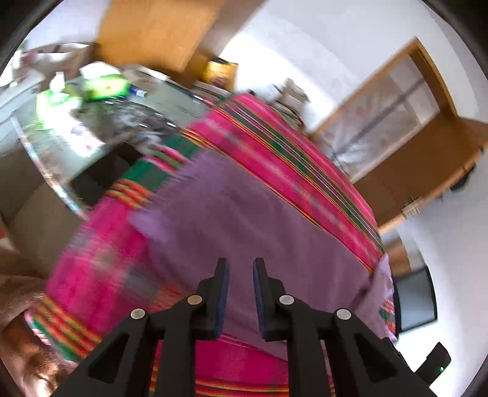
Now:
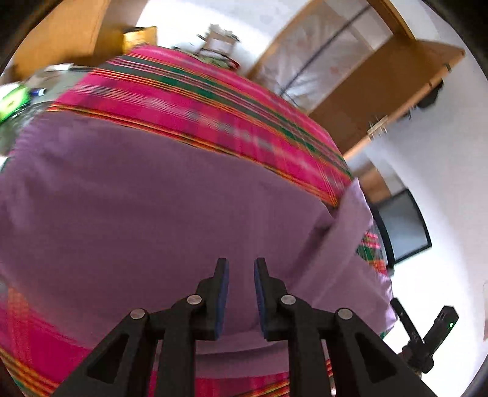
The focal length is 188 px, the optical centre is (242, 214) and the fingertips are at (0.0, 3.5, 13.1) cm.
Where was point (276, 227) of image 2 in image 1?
[344, 284]
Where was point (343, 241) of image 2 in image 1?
[372, 302]
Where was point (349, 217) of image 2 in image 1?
[378, 285]
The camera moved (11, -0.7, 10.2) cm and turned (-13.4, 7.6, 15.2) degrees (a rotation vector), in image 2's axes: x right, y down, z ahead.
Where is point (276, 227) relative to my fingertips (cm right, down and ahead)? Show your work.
In image 1: (344, 284)
Lens distortion: too large to triangulate
Estimated depth ≈ 19.7 cm
Right of the camera = (x - centre x) × depth / focal length = (276 - 242) × 19.7 / 188 = 3.6 cm
Down from the camera = (y - centre y) × depth / focal length = (227 - 214) × 19.7 / 188 = 1.4 cm
From the fingertips = (right, down, depth) - fingertips = (3.6, 1.4, 19.7) - (0.0, 3.5, 13.1) = (3.6, -2.1, 6.6) cm
Between the fingers? no
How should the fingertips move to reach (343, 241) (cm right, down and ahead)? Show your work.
In image 1: (372, 302)
Lens distortion: too large to triangulate
Estimated depth ≈ 23.8 cm
Right of the camera ≈ 14.5 cm
Down from the camera ≈ 4.0 cm
From the fingertips = (right, down, depth) - fingertips = (14.5, 4.0, 23.8) - (0.0, 3.5, 13.1) = (14.5, 0.5, 10.7) cm
Between the fingers? no
